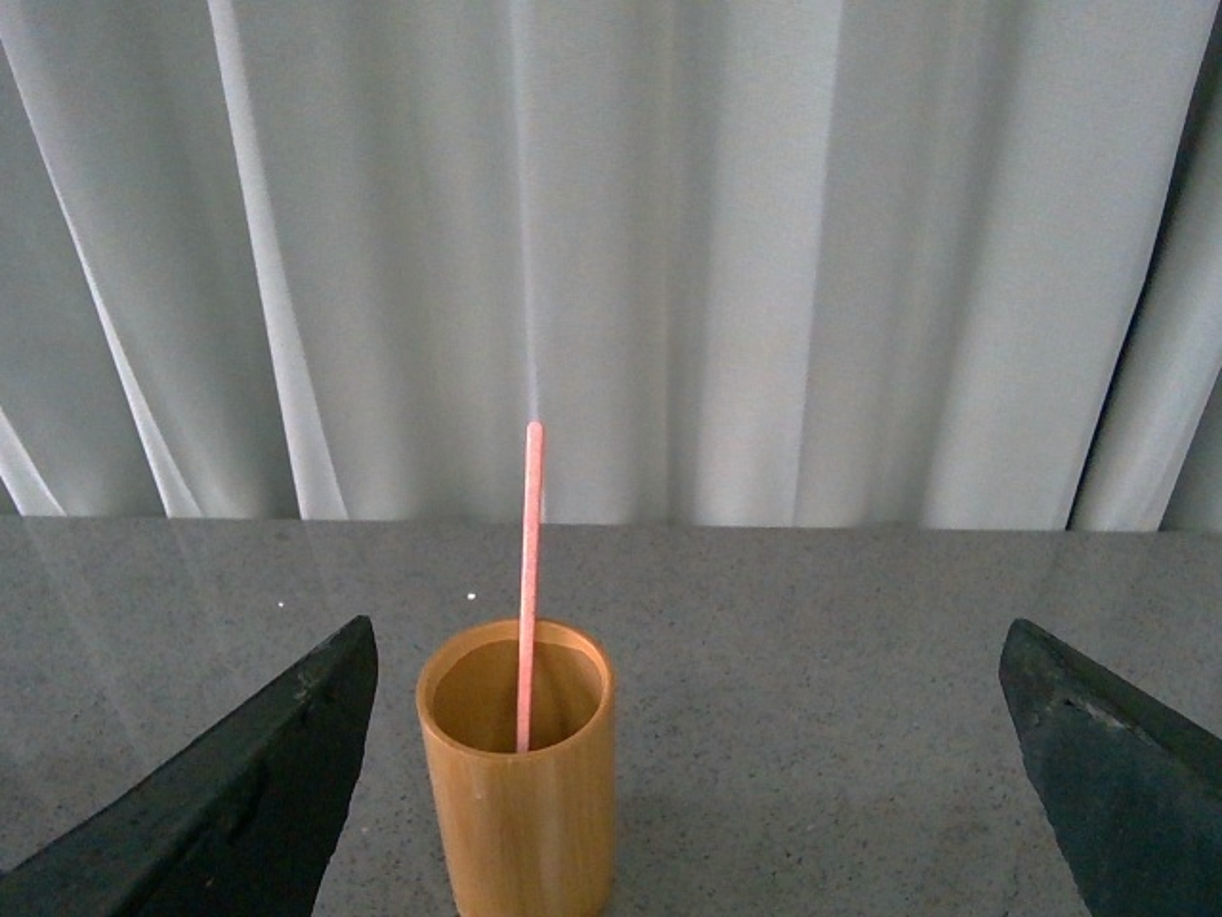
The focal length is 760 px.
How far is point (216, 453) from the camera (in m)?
0.631
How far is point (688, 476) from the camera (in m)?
0.644
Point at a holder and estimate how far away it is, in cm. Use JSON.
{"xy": [522, 776], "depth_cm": 28.4}
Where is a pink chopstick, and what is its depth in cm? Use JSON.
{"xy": [529, 574], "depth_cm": 33.8}
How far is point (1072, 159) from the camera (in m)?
0.489
